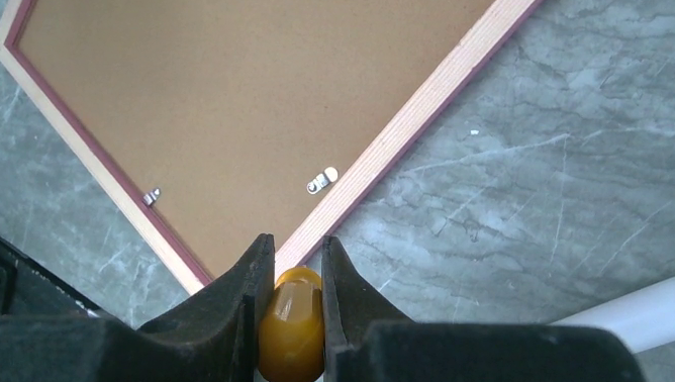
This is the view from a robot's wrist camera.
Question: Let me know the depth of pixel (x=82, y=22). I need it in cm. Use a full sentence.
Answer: In this image, the depth of pixel (x=82, y=22) is roughly 34.7 cm.

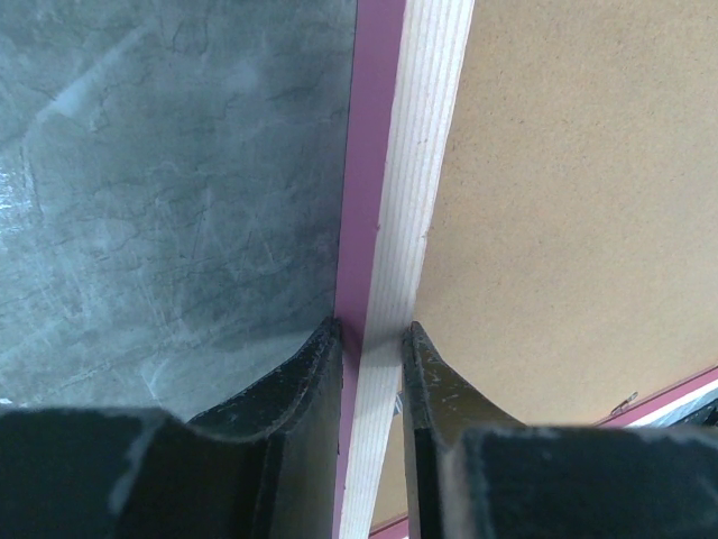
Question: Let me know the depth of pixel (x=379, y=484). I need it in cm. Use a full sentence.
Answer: In this image, the depth of pixel (x=379, y=484) is roughly 21.0 cm.

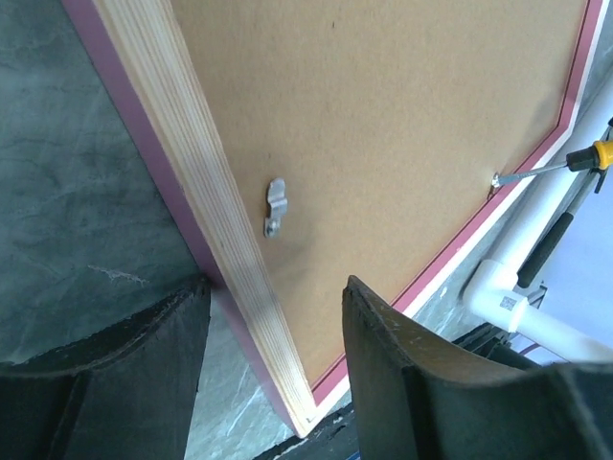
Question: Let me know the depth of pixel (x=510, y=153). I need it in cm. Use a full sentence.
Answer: In this image, the depth of pixel (x=510, y=153) is roughly 31.7 cm.

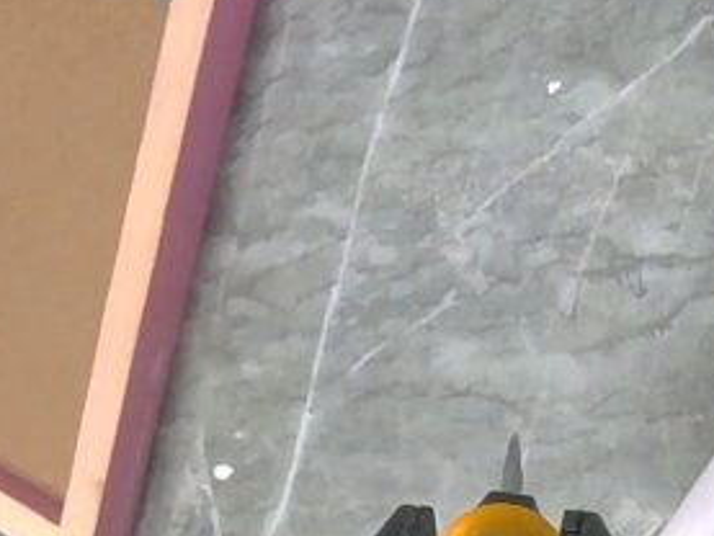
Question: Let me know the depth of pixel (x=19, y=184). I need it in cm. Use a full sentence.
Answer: In this image, the depth of pixel (x=19, y=184) is roughly 41.1 cm.

